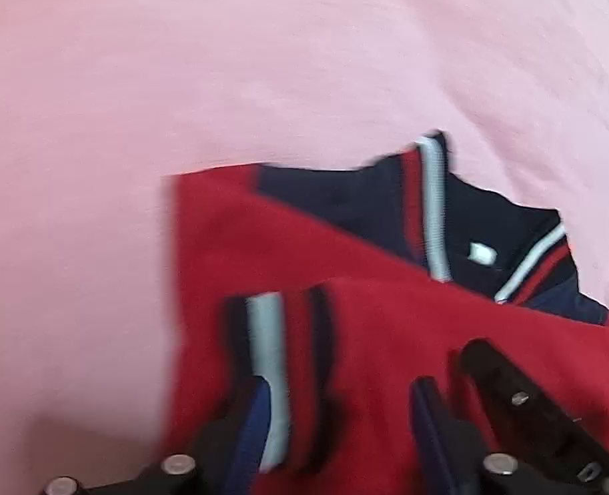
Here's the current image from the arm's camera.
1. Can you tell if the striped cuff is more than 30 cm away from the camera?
No
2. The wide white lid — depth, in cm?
I don't see the wide white lid anywhere in the frame.
